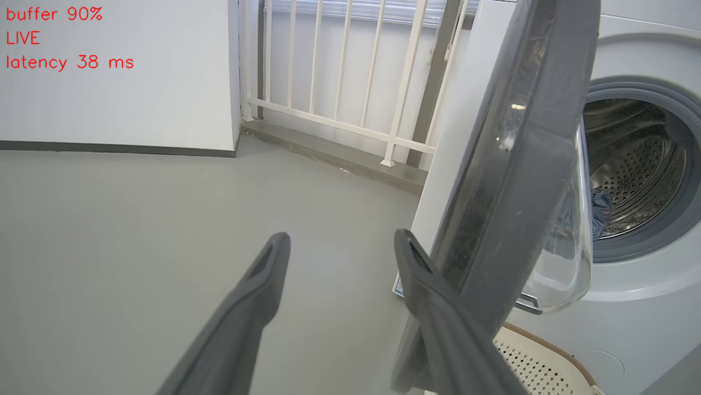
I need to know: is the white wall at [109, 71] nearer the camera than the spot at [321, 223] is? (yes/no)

no

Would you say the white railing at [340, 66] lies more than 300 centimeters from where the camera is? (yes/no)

no

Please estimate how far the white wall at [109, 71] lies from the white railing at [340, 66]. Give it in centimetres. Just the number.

106.3

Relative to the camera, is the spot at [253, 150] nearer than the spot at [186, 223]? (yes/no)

no

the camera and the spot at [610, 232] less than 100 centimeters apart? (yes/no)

yes

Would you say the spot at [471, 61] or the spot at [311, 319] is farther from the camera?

spot at [311, 319]

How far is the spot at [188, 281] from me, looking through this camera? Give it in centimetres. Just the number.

69.5

